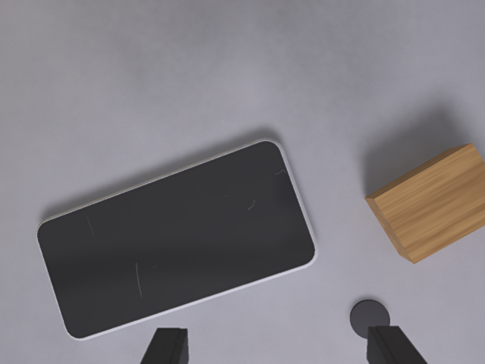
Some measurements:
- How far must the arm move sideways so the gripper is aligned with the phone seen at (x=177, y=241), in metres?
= 0.050 left
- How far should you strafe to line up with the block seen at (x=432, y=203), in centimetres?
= 8.0 right
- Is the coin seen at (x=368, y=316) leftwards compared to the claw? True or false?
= false
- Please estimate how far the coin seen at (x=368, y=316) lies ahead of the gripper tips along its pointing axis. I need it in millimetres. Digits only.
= 77
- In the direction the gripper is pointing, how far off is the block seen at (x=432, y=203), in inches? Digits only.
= 2.5
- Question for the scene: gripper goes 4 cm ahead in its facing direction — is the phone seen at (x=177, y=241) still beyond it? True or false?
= true
